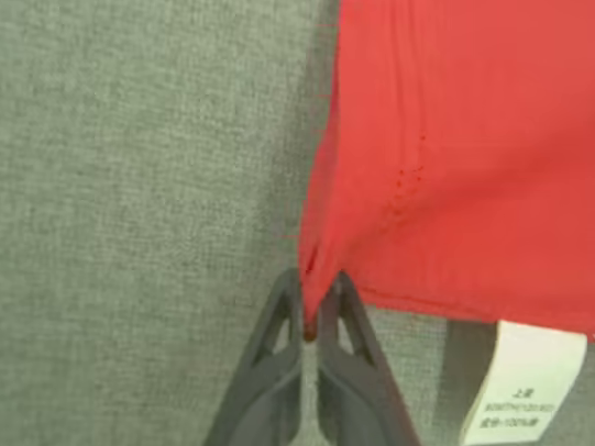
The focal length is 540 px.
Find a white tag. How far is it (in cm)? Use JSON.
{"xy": [538, 357], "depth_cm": 12.9}
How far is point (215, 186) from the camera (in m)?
0.115
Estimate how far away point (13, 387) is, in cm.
10.0
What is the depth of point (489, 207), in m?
0.137
